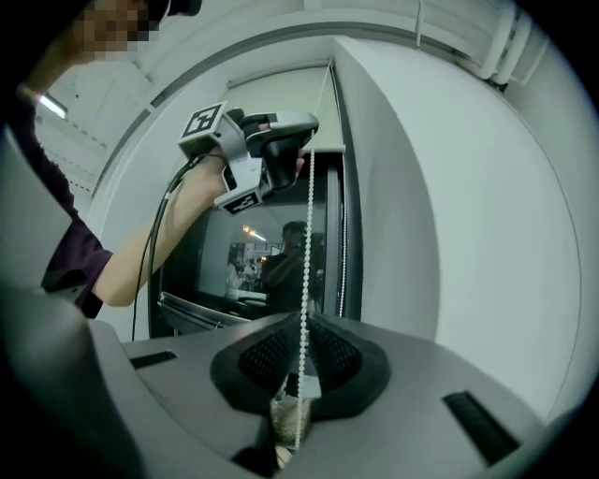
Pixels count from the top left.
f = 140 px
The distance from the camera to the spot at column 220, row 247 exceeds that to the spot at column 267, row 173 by 8.7 inches.
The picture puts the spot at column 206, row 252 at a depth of 16.8 inches.
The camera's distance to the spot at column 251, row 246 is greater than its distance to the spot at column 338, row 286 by 2.9 inches.
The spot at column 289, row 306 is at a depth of 13.9 inches.
